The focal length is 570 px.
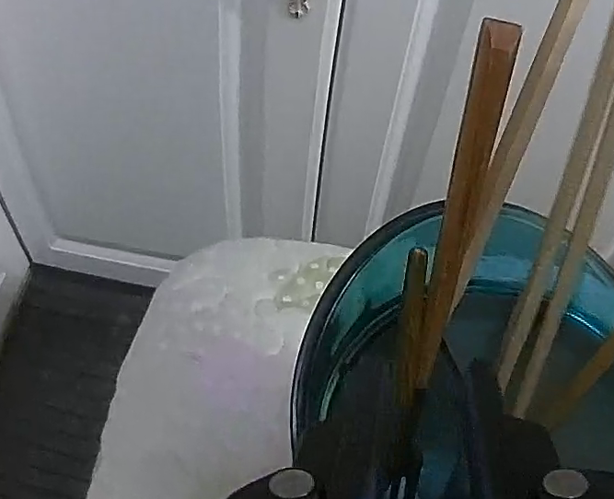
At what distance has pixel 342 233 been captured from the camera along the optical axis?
669 mm

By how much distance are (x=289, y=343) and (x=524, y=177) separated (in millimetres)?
363

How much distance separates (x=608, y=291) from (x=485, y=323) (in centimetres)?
4.1

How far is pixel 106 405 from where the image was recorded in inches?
29.88

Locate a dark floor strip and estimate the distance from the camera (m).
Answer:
[51,360], 0.792 m

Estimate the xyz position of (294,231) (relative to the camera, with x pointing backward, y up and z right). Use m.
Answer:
(-0.678, 0.021, -0.016)

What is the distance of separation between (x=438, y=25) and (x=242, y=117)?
21.3cm

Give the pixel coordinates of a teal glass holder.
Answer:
(605, 368)

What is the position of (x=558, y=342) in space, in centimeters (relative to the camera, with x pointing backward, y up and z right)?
(-16.8, -3.0, 8.0)

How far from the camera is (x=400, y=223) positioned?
15.4 cm

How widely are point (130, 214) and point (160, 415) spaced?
488mm

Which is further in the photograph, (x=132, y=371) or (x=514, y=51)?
(x=132, y=371)

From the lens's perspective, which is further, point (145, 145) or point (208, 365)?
point (145, 145)

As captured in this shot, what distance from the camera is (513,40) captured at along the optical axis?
128mm

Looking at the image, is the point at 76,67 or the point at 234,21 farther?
the point at 76,67

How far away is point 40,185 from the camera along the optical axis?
697mm

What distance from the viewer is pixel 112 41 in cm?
49.7

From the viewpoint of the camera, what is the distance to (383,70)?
478mm

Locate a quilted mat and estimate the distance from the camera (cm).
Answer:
(207, 342), 29.0 cm

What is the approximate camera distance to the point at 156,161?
62.1 cm
